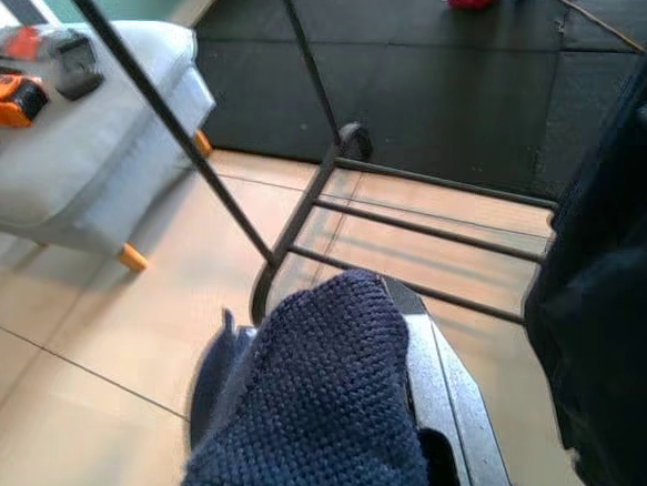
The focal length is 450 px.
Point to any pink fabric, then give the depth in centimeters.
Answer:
No pink fabric in view, so I can't say.
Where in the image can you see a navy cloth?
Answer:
(323, 402)
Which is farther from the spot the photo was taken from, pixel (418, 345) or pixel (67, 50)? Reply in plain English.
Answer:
Looks like pixel (67, 50).
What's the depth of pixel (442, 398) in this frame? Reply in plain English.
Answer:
It's 7.3 cm away.
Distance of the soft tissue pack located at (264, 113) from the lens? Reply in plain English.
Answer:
I don't see the soft tissue pack anywhere in the frame.
